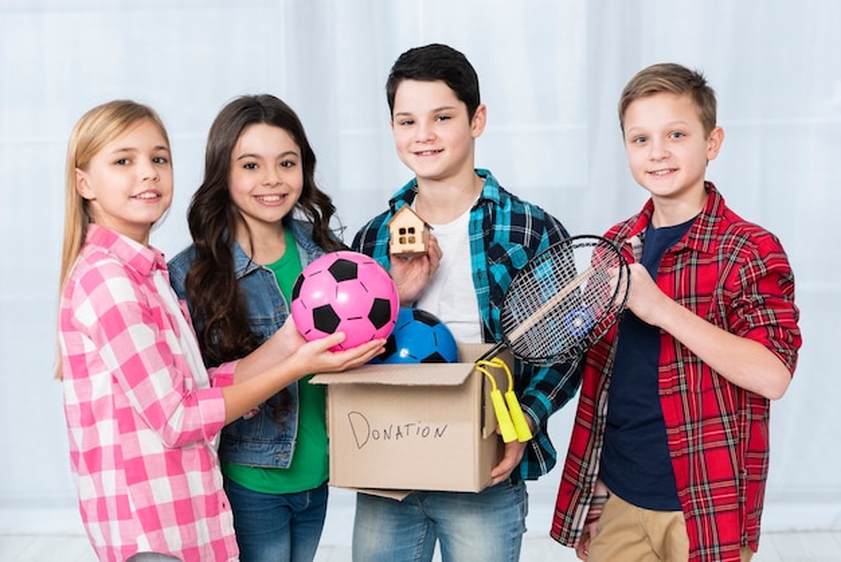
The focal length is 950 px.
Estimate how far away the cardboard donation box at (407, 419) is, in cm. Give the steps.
Edge pixels: (326, 420), (496, 422)
Real size ≈ 29.2 cm
Size in the image = √((496 − 326)² + (422 − 420)²) = 170 px
Depth = focal length × real size / size in the image = 950 × 29.2 / 170 = 163.2 cm
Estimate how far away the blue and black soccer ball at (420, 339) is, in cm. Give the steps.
Edge pixels: (371, 361), (458, 361)
Real size ≈ 16.0 cm
Size in the image = 458 − 371 = 87 px
Depth = focal length × real size / size in the image = 950 × 16.0 / 87 = 174.7 cm
